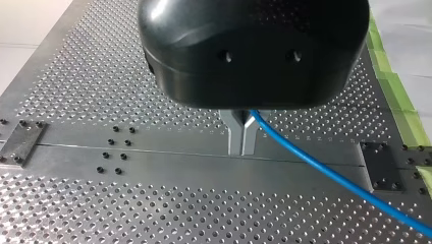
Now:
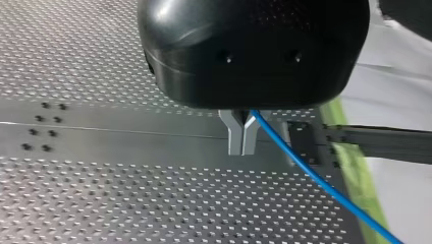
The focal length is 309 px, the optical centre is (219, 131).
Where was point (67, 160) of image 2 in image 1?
[138, 183]
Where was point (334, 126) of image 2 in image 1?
[416, 147]
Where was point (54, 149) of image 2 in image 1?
[126, 173]
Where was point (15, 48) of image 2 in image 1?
[88, 75]
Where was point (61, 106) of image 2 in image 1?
[131, 129]
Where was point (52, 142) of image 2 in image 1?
[124, 166]
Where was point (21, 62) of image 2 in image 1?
[94, 88]
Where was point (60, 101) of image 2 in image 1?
[130, 124]
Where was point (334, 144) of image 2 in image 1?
[418, 168]
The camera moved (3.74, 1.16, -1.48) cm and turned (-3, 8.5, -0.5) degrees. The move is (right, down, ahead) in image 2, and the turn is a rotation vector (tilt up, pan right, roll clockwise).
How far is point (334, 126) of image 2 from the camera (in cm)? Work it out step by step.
In image 1: (416, 147)
Lens distortion: small
With the camera's turn undone = (416, 147) rotated by (3, -8.5, 0.5) degrees = (356, 132)
Shift in x = 356 − 334 = 22 px
Pixels from centre = 356 − 219 = 137 px
Depth = (focal length × move right − pixels from centre × move ahead) / shift = (309 × 3.74 − 137 × (-1.48)) / 22 = (1155.66 − (-202.76)) / 22 = 1358.42 / 22 = 61.7 cm
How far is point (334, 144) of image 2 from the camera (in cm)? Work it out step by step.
In image 1: (418, 168)
Lens distortion: small
With the camera's turn undone = (418, 168) rotated by (3, -8.5, 0.5) degrees = (357, 151)
Shift in x = 357 − 334 = 23 px
Pixels from centre = 357 − 219 = 138 px
Depth = (focal length × move right − pixels from centre × move ahead) / shift = (309 × 3.74 − 138 × (-1.48)) / 23 = (1155.66 − (-204.24)) / 23 = 1359.9 / 23 = 59.1 cm
